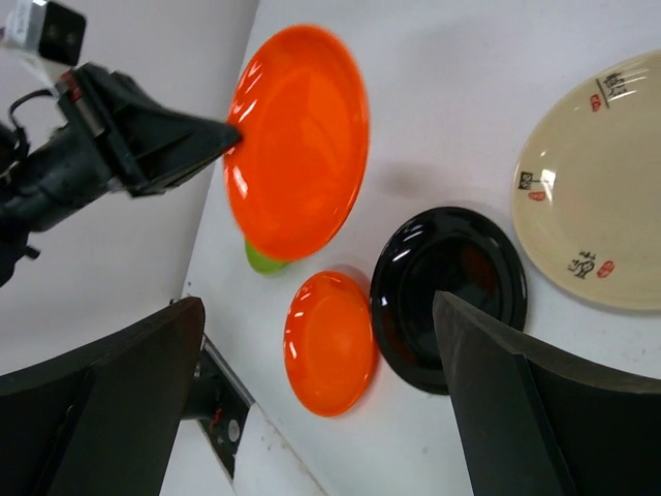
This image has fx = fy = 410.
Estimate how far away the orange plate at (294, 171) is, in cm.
25.0
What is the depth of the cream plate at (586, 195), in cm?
26.8
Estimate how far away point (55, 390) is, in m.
0.07
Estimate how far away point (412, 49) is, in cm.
42.0
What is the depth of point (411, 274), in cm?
36.2
